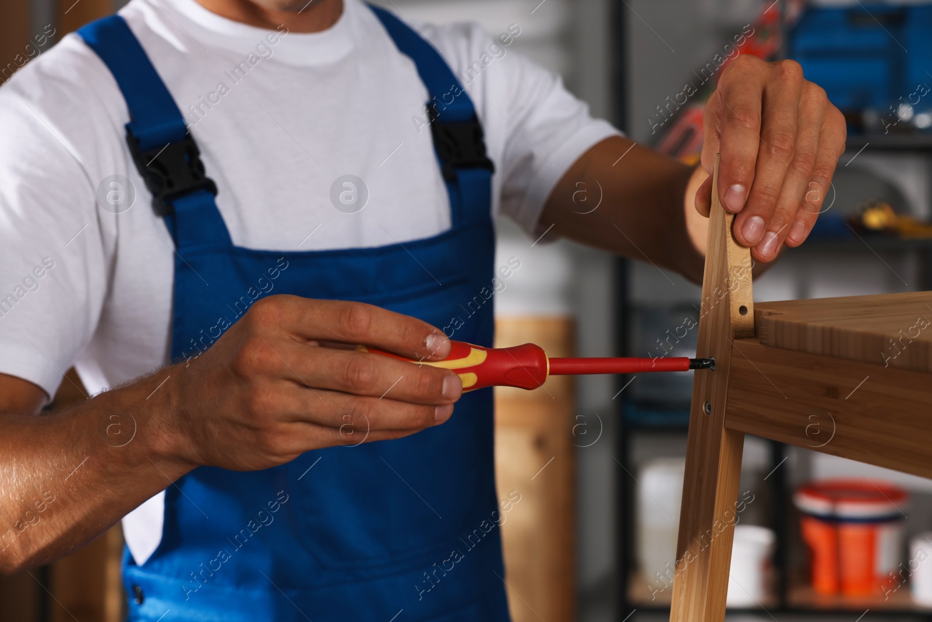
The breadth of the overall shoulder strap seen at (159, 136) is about 4.1 centimeters.
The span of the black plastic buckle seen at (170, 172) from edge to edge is 5.4 centimeters.
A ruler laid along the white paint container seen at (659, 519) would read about 17.8 centimeters.
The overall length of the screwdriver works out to 19.1 centimeters.
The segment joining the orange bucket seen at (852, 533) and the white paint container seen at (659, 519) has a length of 24.9 centimeters.
